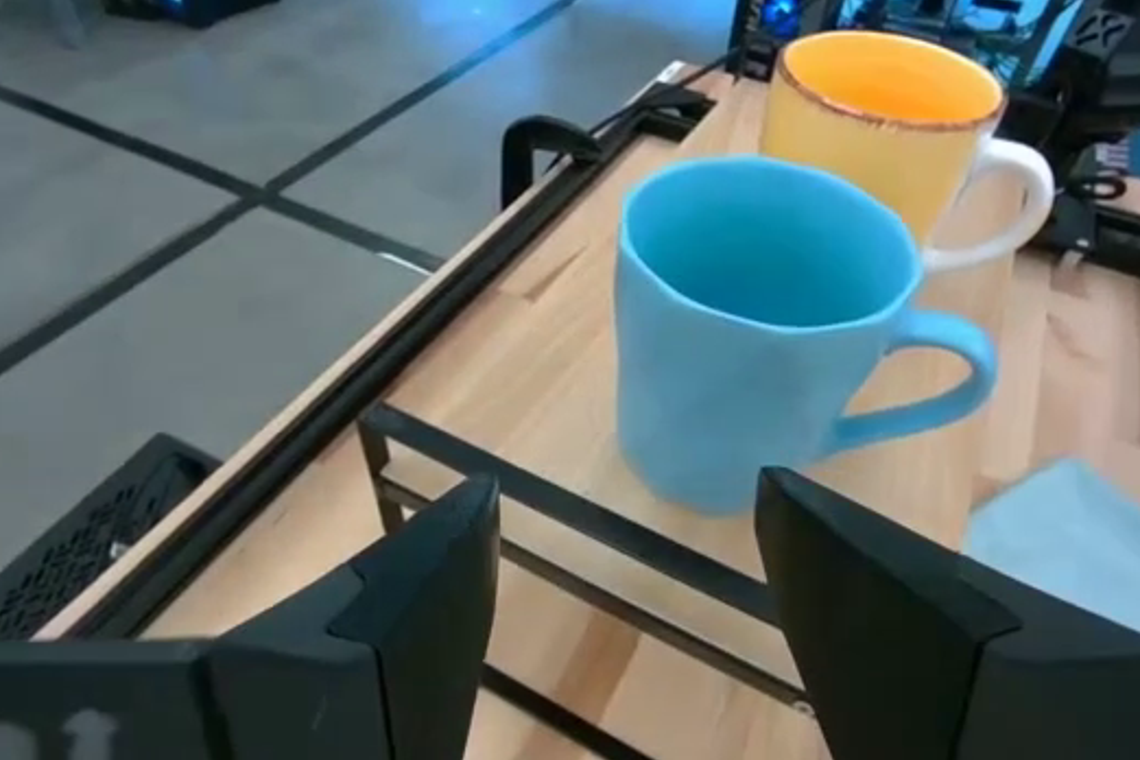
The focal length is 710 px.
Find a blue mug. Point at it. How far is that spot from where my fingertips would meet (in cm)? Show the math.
Where the fingertips would meet: pixel (625, 502), depth: about 11.0 cm
Blue mug: pixel (767, 263), depth: about 24.4 cm
Ahead = object depth - fingertip depth = 24.4 - 11.0 = 13.4 cm
Right of the fingertips: about 6.2 cm
Down from the fingertips: about -5.9 cm
Straight-line distance = sqrt(ahead^2 + right^2 + down^2) = sqrt(13.4^2 + 6.2^2 + (-5.9)^2) = 15.9 cm
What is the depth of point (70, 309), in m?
1.729
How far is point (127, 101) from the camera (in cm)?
246.5
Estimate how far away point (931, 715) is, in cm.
6.4
